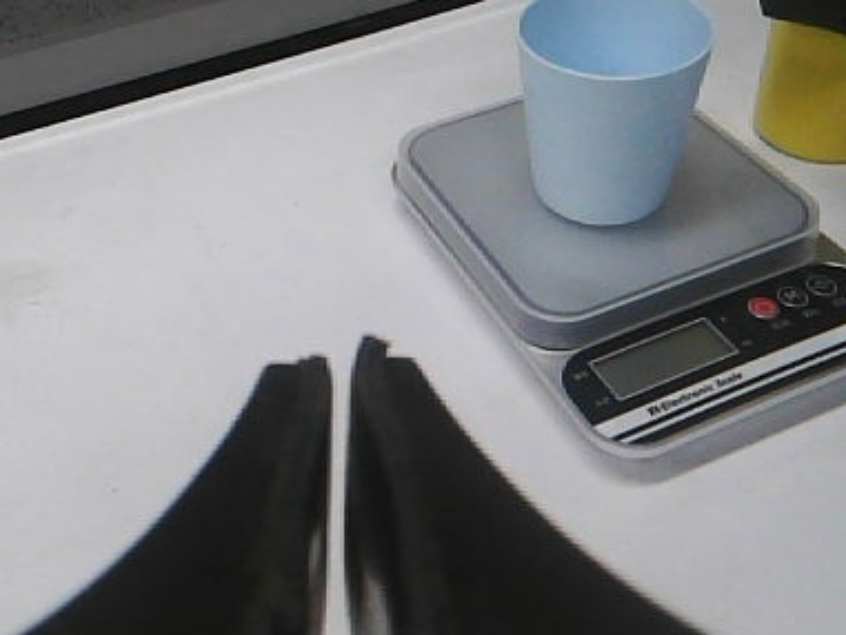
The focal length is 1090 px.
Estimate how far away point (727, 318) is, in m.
0.435
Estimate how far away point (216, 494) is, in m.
0.087
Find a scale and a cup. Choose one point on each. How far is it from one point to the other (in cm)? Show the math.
Scale: at (696, 318), depth ≈ 43.7 cm
Cup: at (611, 49), depth ≈ 46.5 cm
Offset across the image ≈ 11.4 cm
Depth offset = 46.5 − 43.7 = 2.8 cm
Straight-line distance = √(offset across the image² + depth offset²) = √(11.4² + 2.8²) = 11.7 cm
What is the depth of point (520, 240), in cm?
45.9
